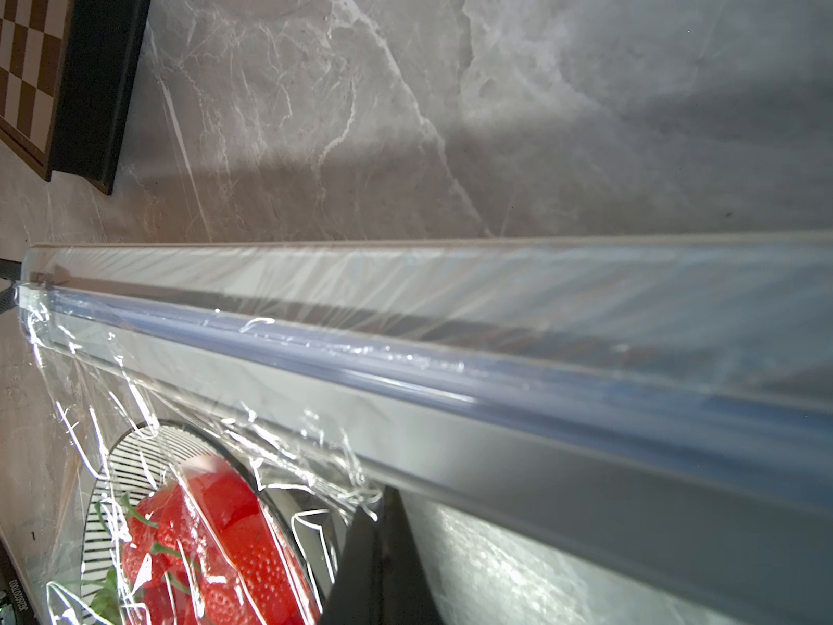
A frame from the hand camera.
gripper line-up move for the chessboard located at <48, 55> ... 23.6 centimeters to the left, 12.5 centimeters up.
the chessboard located at <48, 55> along-axis offset from the jaw tips ... 22.9 centimeters.
